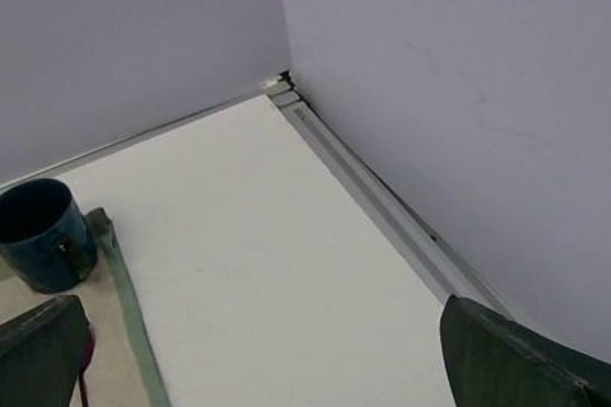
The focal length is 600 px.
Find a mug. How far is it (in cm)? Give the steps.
Location: (46, 250)
Opposite edges: (11, 188), (74, 284)
Size in pixels = sqrt((74 - 11)^2 + (284 - 188)^2) = 115 px
True size ≈ 11.4 cm
Distance from the camera = focal length * true size / size in pixels = 600 * 11.4 / 115 = 59.5 cm
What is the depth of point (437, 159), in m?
0.561
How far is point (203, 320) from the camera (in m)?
0.548
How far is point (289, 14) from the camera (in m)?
0.753
